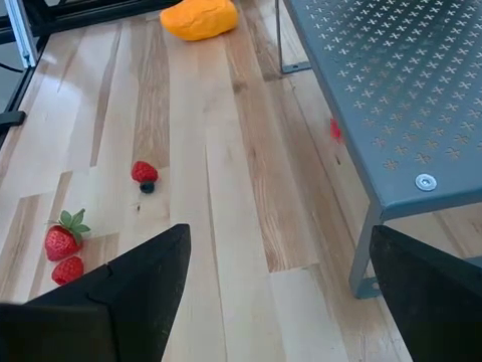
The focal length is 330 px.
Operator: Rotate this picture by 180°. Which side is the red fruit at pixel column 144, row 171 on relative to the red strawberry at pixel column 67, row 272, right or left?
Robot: left
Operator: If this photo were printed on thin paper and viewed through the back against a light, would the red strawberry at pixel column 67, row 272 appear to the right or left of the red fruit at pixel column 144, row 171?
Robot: right
